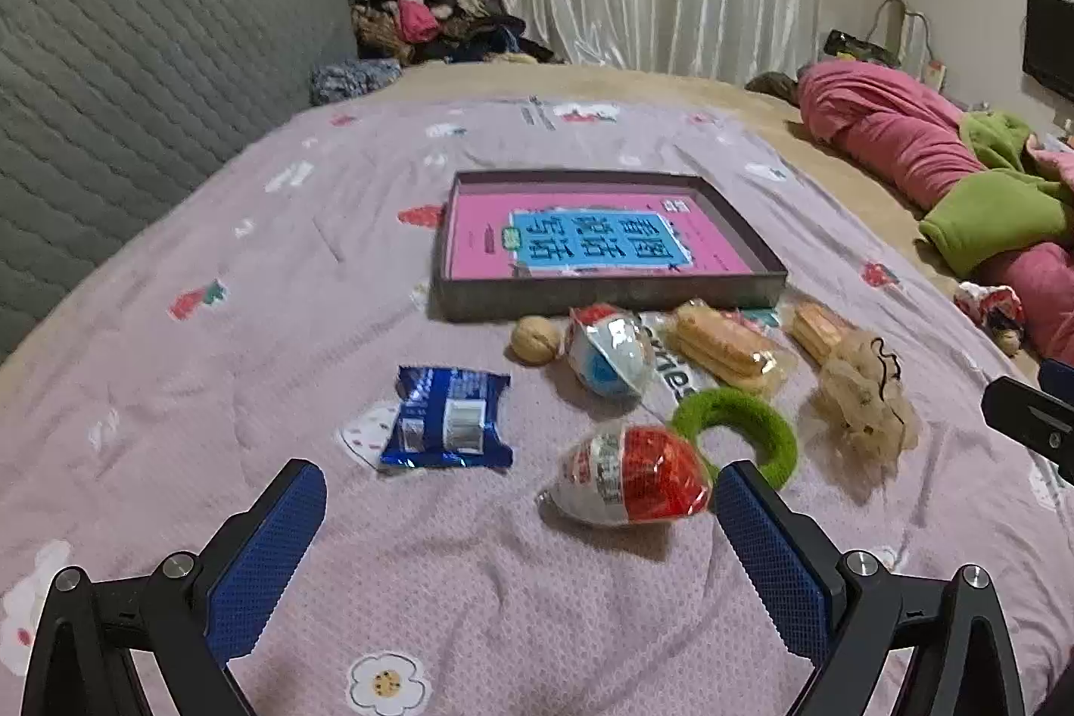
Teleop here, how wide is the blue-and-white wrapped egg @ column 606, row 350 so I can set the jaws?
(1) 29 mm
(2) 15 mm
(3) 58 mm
(3) 58 mm
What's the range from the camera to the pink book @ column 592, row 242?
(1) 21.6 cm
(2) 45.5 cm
(2) 45.5 cm
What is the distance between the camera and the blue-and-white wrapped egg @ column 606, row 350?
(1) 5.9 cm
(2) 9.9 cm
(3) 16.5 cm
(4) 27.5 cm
(4) 27.5 cm
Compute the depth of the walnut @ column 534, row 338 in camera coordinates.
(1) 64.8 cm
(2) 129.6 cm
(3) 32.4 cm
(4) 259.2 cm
(3) 32.4 cm
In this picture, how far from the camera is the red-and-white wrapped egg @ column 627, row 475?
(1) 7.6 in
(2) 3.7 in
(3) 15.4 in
(1) 7.6 in
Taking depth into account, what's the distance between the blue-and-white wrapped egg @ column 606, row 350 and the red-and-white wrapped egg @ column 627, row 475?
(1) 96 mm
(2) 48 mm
(1) 96 mm
